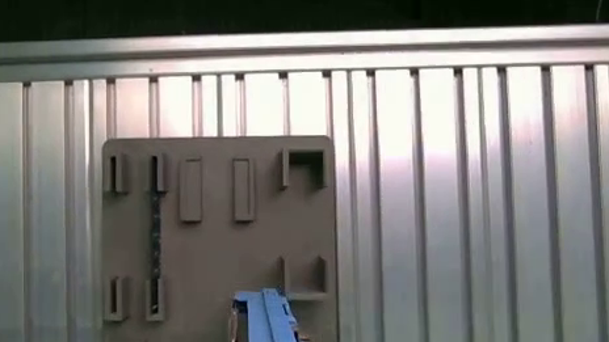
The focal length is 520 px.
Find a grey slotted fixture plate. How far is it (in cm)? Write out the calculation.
Location: (246, 201)
Edges: (102, 261), (334, 257)
Apparent size = sqrt((334 - 102)^2 + (261 - 257)^2) = 232 px
Physical size: about 20.6 cm
Depth = focal length * physical size / apparent size = 520 * 20.6 / 232 = 46.2 cm
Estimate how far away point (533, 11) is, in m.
1.277
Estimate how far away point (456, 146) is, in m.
0.468
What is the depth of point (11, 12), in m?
1.301
